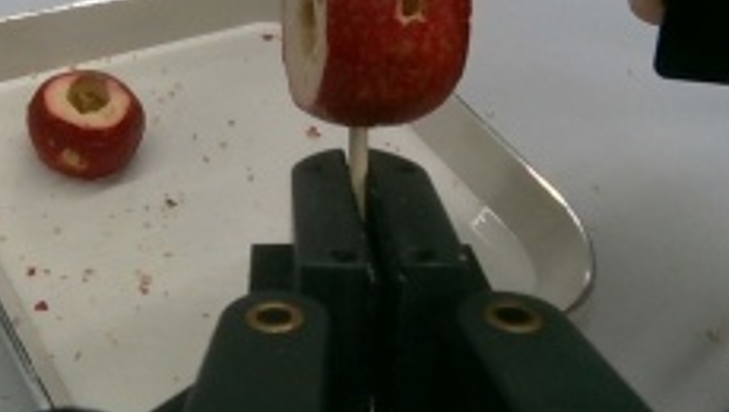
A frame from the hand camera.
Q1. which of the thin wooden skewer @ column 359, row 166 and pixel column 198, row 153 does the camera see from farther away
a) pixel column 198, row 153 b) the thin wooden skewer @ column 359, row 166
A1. a

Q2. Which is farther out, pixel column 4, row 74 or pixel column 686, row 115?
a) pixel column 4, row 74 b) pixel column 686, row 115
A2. b

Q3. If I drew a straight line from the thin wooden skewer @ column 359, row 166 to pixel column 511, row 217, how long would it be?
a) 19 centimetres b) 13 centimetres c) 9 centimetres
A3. b

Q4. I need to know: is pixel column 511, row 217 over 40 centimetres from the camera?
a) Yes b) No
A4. b

